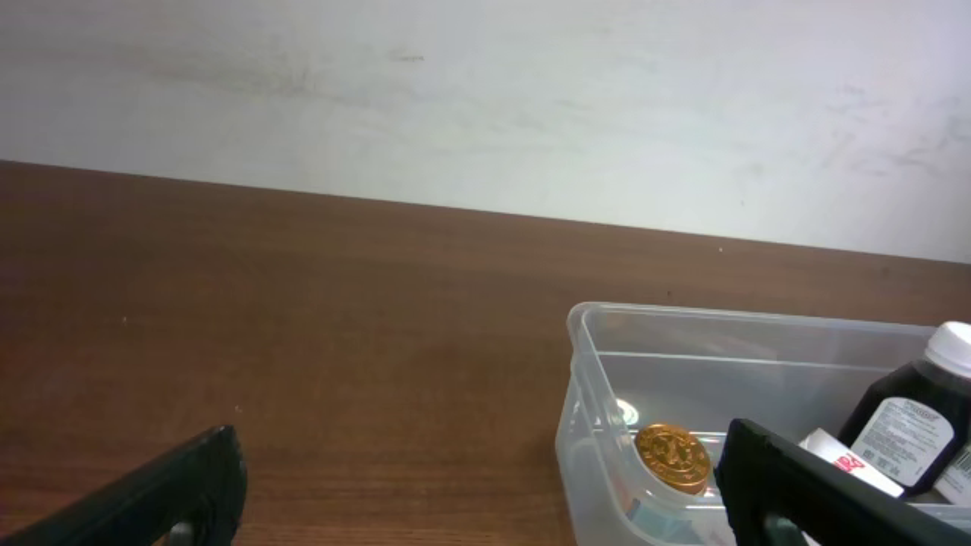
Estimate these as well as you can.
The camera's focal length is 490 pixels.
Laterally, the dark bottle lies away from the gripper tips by 257 mm right.
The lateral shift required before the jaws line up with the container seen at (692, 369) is 127 mm right.
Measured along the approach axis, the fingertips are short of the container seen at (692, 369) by 175 mm.
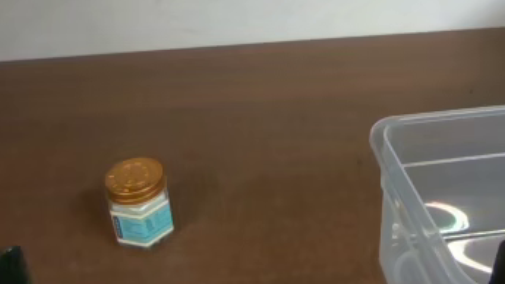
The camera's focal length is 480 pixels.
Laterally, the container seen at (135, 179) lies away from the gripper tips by 84 mm left.
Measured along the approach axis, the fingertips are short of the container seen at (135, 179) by 184 mm.
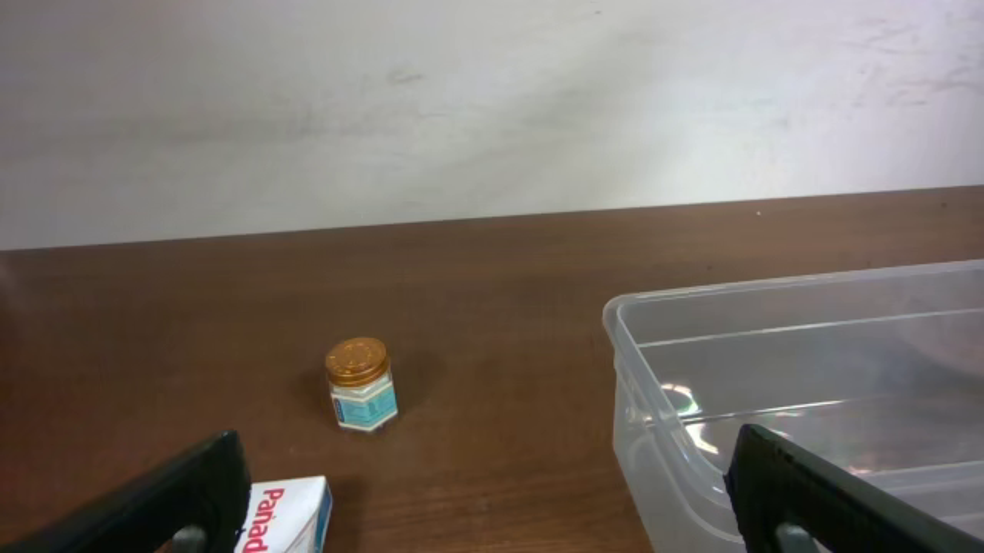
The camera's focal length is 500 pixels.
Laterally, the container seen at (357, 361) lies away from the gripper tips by 84 mm left.
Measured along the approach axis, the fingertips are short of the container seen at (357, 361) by 183 mm.
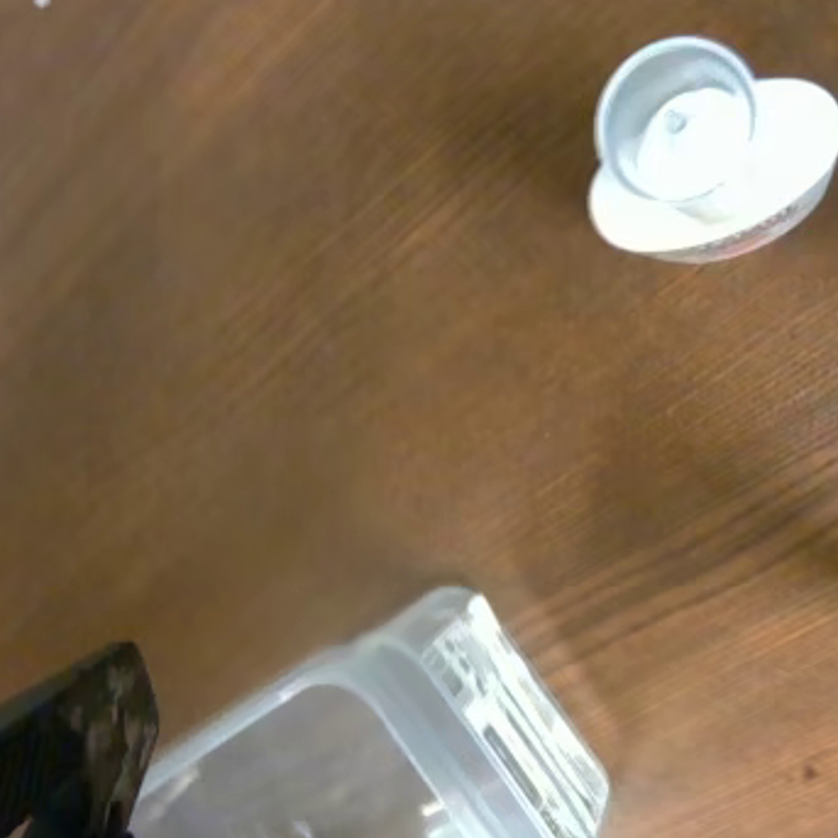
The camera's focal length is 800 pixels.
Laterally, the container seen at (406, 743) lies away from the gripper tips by 39 mm left.
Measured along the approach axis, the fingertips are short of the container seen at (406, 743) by 101 mm.
